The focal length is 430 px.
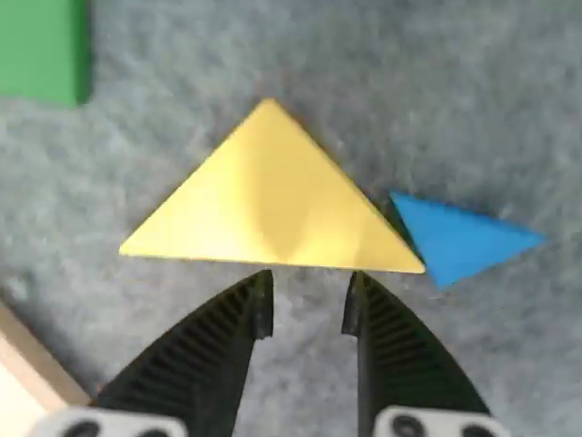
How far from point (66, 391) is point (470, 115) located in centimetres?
16.3

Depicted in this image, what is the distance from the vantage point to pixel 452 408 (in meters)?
0.080

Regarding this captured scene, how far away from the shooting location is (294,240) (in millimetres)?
131

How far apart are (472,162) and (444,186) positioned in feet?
0.034

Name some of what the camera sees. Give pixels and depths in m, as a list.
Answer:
- green square (39, 42): 0.113 m
- tray (24, 367): 0.148 m
- light blue triangle (458, 238): 0.129 m

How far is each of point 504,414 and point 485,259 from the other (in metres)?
0.072

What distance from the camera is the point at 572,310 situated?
144 millimetres

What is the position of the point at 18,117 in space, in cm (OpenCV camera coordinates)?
(-8.3, -3.1, 13.0)

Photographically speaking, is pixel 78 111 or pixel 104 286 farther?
pixel 104 286

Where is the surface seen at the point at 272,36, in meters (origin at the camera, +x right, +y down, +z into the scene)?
(-0.005, -0.051, 0.118)

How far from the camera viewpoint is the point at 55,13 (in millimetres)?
110

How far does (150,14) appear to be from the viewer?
11.8 cm

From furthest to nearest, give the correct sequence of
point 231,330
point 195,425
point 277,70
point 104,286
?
1. point 104,286
2. point 277,70
3. point 231,330
4. point 195,425

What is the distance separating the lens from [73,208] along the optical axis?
14.1 cm

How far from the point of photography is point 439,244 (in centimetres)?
13.1

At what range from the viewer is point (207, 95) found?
125mm

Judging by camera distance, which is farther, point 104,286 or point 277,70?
point 104,286

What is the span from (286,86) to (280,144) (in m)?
0.018
